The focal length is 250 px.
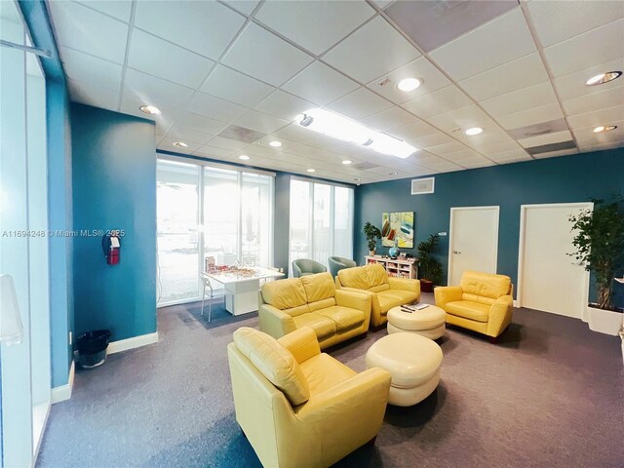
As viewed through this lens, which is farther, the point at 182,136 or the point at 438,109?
the point at 182,136

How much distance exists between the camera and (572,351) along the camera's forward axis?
10.2 ft

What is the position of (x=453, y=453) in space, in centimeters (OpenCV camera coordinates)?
(96, 149, 171)

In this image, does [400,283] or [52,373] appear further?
[400,283]

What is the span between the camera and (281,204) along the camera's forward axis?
5.95 m

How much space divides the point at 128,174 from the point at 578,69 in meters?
4.41

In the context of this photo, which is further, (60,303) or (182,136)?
(182,136)

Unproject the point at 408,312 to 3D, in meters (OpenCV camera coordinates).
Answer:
(1.25, 1.02, 3.28)

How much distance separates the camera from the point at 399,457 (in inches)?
66.0

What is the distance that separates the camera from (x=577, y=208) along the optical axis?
427 cm

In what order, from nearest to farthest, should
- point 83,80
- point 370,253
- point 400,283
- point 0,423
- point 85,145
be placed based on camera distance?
point 0,423
point 83,80
point 85,145
point 400,283
point 370,253

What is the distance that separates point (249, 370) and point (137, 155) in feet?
9.46

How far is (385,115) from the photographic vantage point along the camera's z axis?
9.33 feet

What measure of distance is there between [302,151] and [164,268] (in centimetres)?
335

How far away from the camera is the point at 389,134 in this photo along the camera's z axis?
11.2 ft

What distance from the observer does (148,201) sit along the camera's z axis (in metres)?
3.11

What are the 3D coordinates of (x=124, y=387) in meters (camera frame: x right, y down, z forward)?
(-1.75, 1.43, 2.36)

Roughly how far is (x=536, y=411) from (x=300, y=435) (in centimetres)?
211

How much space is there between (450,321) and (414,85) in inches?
126

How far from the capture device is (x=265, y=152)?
4422mm

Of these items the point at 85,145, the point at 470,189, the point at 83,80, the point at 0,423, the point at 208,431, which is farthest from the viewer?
the point at 470,189

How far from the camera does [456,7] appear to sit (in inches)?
56.7

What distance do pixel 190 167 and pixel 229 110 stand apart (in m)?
2.59
